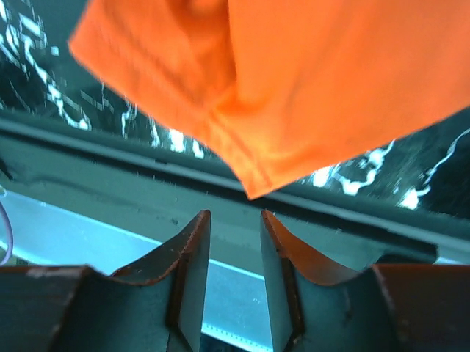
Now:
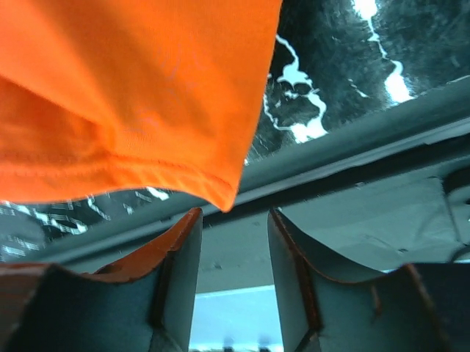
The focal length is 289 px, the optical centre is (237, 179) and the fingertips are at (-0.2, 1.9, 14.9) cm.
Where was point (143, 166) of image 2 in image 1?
[221, 131]
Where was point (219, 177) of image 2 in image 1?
[267, 176]
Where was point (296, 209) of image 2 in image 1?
[286, 221]
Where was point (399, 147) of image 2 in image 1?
[371, 221]
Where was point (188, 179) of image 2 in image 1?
[241, 159]
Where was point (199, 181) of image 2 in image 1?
[248, 166]
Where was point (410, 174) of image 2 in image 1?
[366, 242]
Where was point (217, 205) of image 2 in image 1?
[247, 189]
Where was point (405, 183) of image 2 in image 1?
[357, 244]
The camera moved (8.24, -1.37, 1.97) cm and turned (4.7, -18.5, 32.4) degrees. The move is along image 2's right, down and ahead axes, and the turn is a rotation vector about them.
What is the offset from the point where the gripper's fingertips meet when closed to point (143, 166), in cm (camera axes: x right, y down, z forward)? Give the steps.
Same point in image 1: (221, 131)
Lens distortion: small
Without the rotation = (221, 131) rotated by (-4.7, 18.5, -32.4) degrees = (293, 143)
Parallax in x = 293 - 143 = 150 px
Pixels from centre = 293 - 237 = 56 px
Depth = (focal length * move right - pixels from centre * move ahead) / parallax = (289 * 8.24 - 56 * 1.97) / 150 = (2381.36 - 110.32) / 150 = 2271.04 / 150 = 15.1 cm
Right of the camera = (x - centre x) * depth / focal length = (143 - 237) * 15.1 / 289 = -4.9 cm
Down from the camera = (y - centre y) * depth / focal length = (166 - 179) * 15.1 / 289 = -0.7 cm
Offset = (right, down, depth) - fingertips = (-4.9, -0.7, 15.1) - (-0.2, 1.9, 14.9) = (-4.7, -2.6, 0.2) cm
Between the fingers? no
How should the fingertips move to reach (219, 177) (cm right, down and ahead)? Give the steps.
Same point in image 1: (267, 176)
Lens distortion: small
Without the rotation = (267, 176) rotated by (-4.7, 18.5, -32.4) degrees = (363, 155)
Parallax in x = 363 - 219 = 144 px
Pixels from centre = 363 - 237 = 126 px
Depth = (focal length * move right - pixels from centre * move ahead) / parallax = (289 * 8.24 - 126 * 1.97) / 144 = (2381.36 - 248.22) / 144 = 2133.14 / 144 = 14.8 cm
Right of the camera = (x - centre x) * depth / focal length = (219 - 237) * 14.8 / 289 = -0.9 cm
Down from the camera = (y - centre y) * depth / focal length = (177 - 179) * 14.8 / 289 = -0.1 cm
Offset = (right, down, depth) - fingertips = (-0.9, -0.1, 14.8) - (-0.2, 1.9, 14.9) = (-0.7, -2.0, -0.1) cm
Between the fingers? maybe
